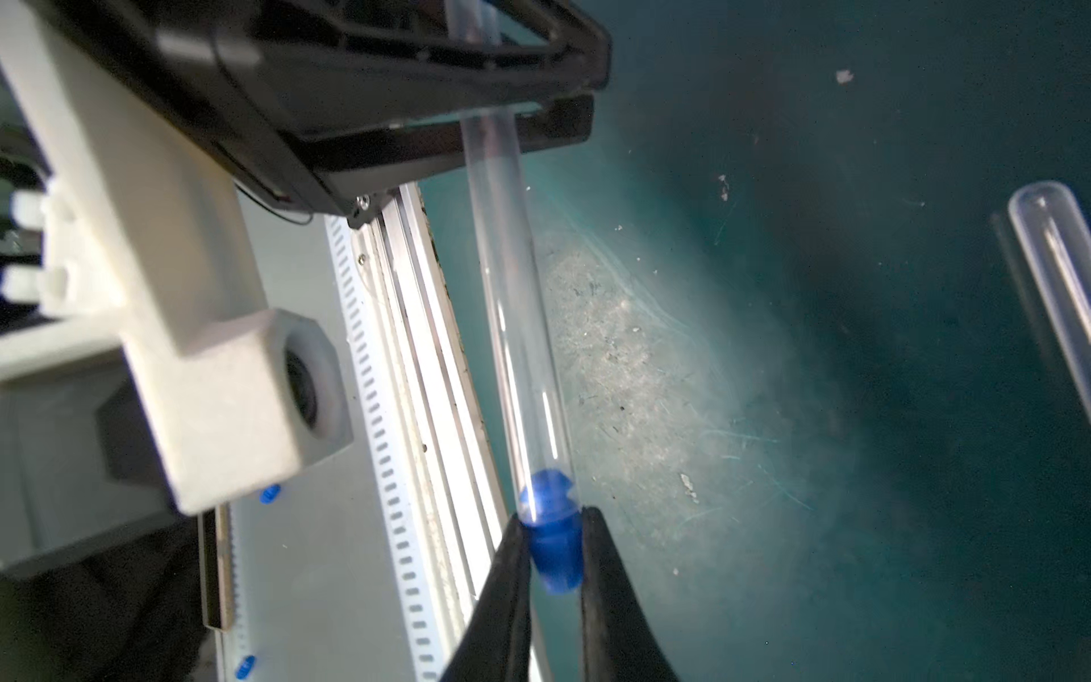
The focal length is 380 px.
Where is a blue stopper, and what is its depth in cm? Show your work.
Location: (554, 529)
Edge pixels: (530, 536), (580, 524)
Size in pixels = √((580 − 530)² + (536 − 524)²) = 51 px
Real size ≈ 1.1 cm
Distance = focal length × real size / size in pixels = 380 × 1.1 / 51 = 8.2 cm
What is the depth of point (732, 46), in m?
0.192
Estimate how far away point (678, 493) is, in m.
0.198
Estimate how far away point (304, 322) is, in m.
0.077
